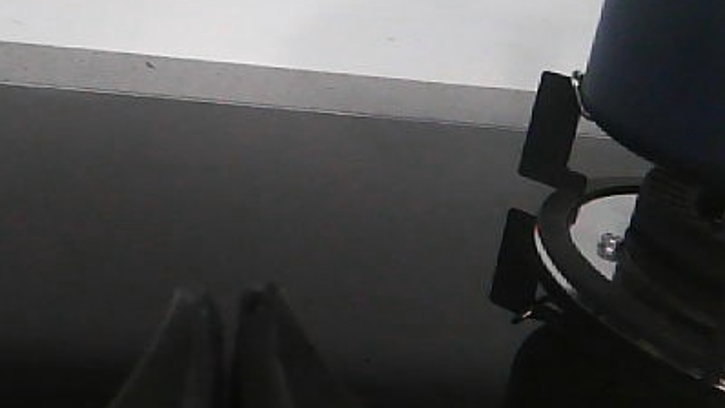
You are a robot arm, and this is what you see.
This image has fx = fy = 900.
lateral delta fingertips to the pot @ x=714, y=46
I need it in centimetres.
14.9cm to the right
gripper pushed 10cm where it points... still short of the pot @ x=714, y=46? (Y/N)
Y
